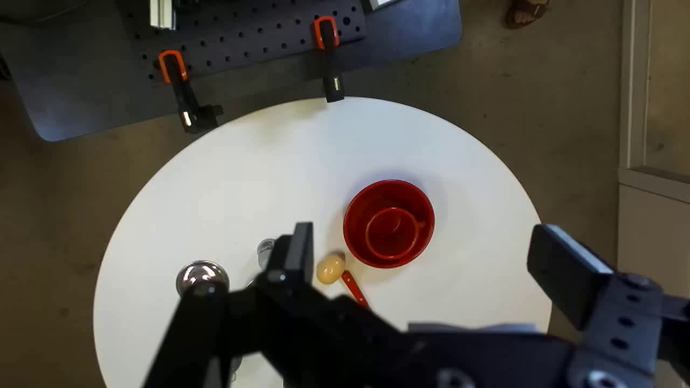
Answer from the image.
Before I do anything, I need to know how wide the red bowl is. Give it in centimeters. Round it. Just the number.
15
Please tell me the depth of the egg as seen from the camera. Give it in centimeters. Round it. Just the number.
69
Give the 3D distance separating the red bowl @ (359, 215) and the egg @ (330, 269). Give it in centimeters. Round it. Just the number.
11
